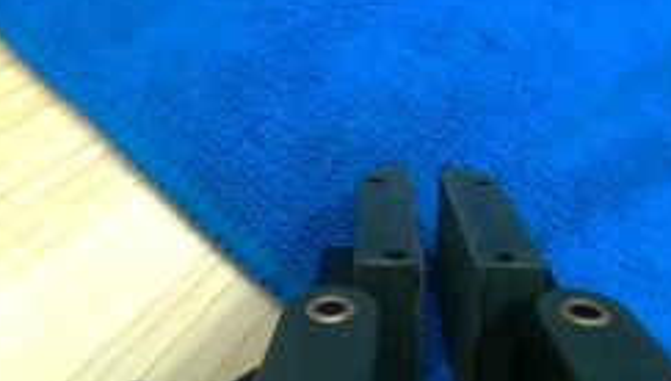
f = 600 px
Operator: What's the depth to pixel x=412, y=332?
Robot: 7.6 cm
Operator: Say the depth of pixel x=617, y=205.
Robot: 13.2 cm
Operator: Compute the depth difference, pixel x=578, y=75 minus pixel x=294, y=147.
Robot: 3.6 cm
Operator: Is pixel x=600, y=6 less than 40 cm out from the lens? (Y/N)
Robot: Y
